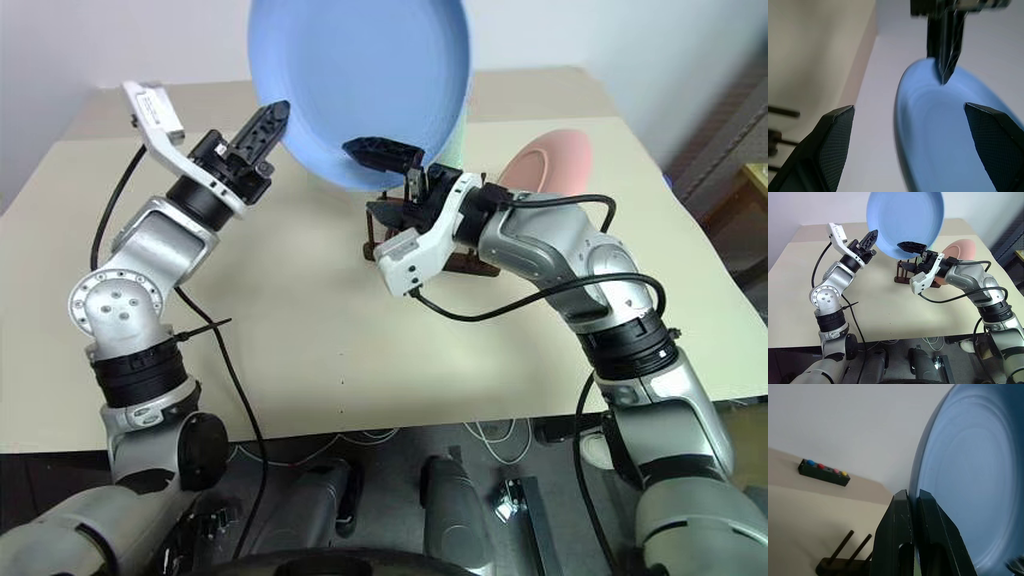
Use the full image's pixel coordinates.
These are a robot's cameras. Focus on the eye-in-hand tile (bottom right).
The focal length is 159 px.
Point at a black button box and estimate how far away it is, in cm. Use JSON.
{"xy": [824, 472], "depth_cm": 51.9}
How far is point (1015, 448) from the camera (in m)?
0.180
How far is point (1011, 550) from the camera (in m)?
0.176
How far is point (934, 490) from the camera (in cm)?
11.7
